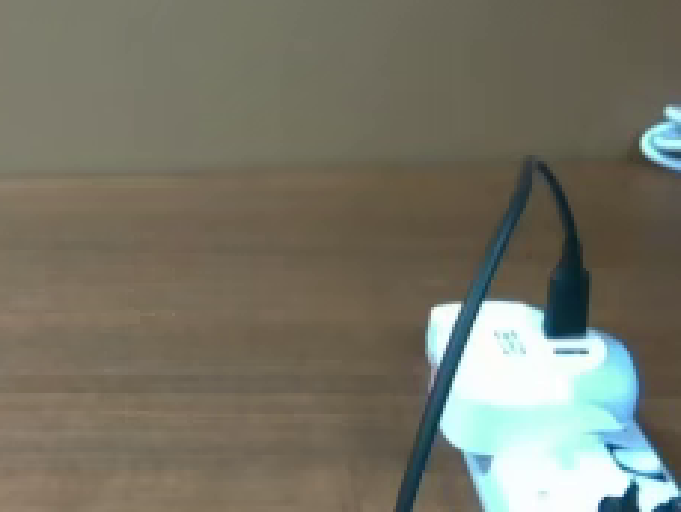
Give me the difference in range between the surface at (358, 227) and the black plug located at (566, 293), the first being farther. Give it in cm. Roughly is fine.
Answer: 20 cm
Does the surface at (655, 10) fall at a range of less than 200 cm from the camera? (yes/no)
Answer: yes
Which of the surface at (456, 257) and the surface at (361, 436) is at the front, depth-wise?
Answer: the surface at (361, 436)
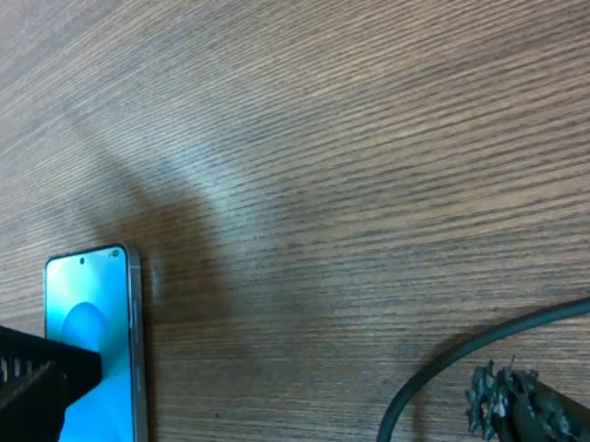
Give me the difference in range between the surface at (239, 347) and the surface at (440, 68), the first being farther. Give it in cm. Roughly is fine.
Answer: 3 cm
Does the surface at (255, 321) fall at a range of less than 7 cm from the camera? (yes/no)
Answer: no
Which of the surface at (7, 123) and the surface at (208, 269) is at the front, depth-wise?
Answer: the surface at (208, 269)
